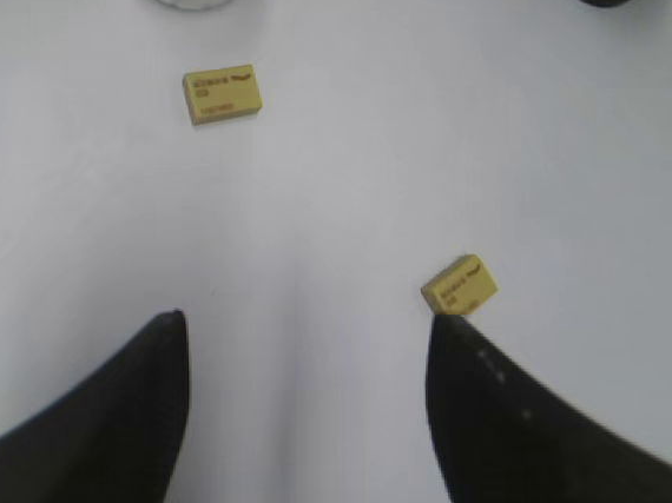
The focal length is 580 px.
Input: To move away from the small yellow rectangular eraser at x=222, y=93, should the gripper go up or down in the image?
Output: down
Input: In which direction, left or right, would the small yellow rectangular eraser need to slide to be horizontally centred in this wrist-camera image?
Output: right
